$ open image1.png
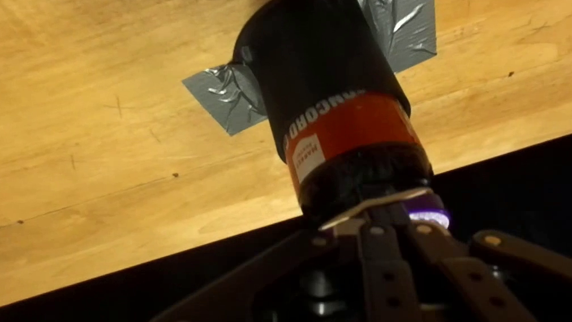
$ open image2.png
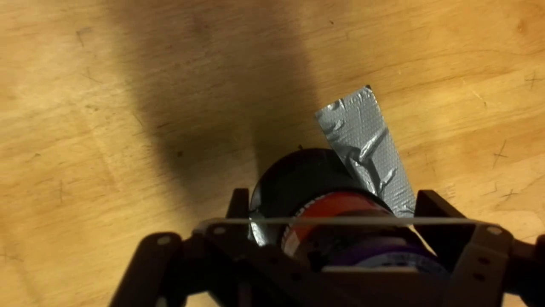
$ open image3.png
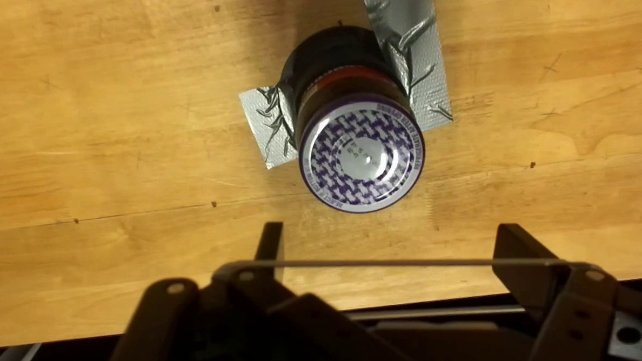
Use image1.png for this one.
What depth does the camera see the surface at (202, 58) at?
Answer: 256mm
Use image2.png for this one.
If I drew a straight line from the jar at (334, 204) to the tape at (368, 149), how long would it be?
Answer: 99mm
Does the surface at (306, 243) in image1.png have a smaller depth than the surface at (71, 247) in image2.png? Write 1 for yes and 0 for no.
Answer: 1
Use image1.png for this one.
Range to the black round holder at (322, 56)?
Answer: 206mm
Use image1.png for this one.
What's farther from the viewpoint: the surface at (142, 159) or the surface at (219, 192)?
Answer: The surface at (219, 192)
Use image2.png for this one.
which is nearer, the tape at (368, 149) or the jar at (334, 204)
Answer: The jar
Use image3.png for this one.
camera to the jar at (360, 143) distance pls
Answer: 194mm
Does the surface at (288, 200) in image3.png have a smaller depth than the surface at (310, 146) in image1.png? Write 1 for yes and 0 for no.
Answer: 0
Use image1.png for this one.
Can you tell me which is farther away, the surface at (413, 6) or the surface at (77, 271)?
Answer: The surface at (77, 271)
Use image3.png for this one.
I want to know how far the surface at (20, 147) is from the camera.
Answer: 340mm
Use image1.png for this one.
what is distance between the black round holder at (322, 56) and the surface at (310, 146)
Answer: 49mm
